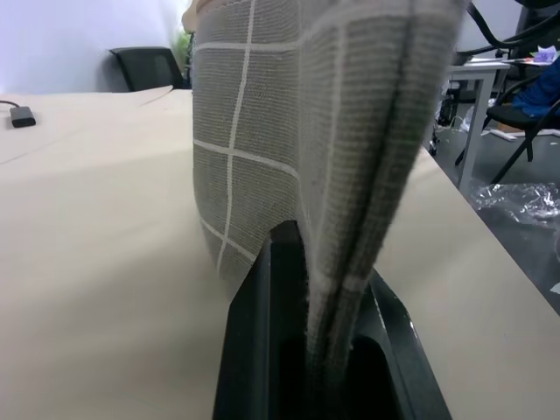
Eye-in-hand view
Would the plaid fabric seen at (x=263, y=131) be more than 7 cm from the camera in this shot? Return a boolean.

true

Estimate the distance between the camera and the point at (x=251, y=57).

10.3 cm

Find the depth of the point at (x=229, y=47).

11.0 cm

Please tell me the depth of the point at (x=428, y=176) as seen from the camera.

28.2 cm

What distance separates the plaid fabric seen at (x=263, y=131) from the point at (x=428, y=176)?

22.1 cm

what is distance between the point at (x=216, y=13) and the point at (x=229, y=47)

1.7 cm

